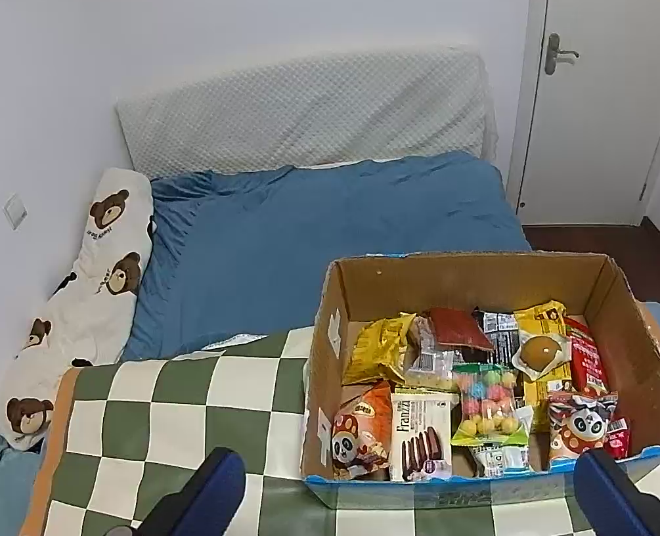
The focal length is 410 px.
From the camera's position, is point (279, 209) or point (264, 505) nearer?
point (264, 505)

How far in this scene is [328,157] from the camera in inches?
61.27

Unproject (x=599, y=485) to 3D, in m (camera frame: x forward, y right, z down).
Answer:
(0.074, 0.067, 0.054)

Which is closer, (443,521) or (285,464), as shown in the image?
(443,521)

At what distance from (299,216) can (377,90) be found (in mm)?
579

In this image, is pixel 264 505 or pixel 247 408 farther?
pixel 247 408

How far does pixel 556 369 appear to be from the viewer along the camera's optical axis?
36.7 cm

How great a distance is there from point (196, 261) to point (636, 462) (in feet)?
3.85

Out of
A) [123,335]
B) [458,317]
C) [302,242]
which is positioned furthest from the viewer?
[302,242]

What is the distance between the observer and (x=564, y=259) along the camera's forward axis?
0.39 meters

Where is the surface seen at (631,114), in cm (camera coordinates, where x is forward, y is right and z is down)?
(135.2, 129.0, -76.4)

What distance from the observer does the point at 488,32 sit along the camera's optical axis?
4.157ft

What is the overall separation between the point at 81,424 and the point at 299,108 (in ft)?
4.34

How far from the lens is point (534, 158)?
1592mm

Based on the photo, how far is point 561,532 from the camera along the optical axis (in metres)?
0.25

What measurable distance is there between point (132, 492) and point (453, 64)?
154.6 centimetres

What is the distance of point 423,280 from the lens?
436 millimetres

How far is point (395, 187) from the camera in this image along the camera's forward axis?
4.449 feet

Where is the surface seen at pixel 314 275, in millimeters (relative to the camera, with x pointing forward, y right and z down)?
(1085, -41, 20)

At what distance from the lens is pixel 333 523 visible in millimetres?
319

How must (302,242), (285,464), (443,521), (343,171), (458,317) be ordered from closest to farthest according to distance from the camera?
(443,521)
(285,464)
(458,317)
(302,242)
(343,171)

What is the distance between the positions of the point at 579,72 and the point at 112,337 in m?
1.88

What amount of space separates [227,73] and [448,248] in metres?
1.05
